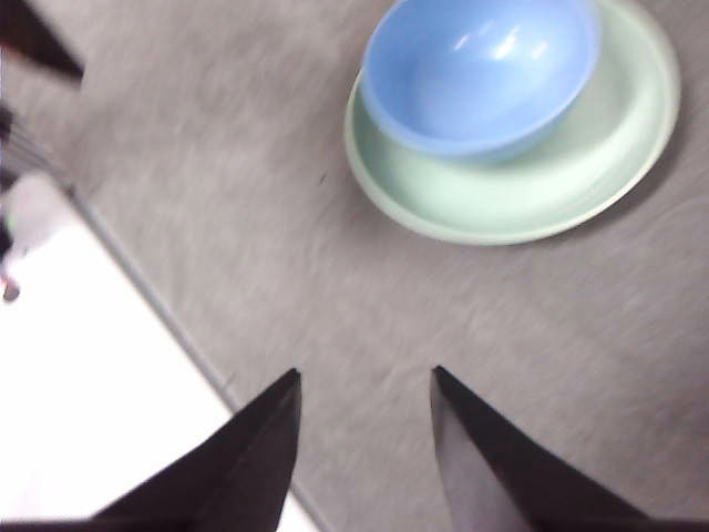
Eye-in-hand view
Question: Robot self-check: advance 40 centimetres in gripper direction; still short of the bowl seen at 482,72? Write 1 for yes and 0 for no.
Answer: 0

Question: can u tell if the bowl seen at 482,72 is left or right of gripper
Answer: My answer: right.

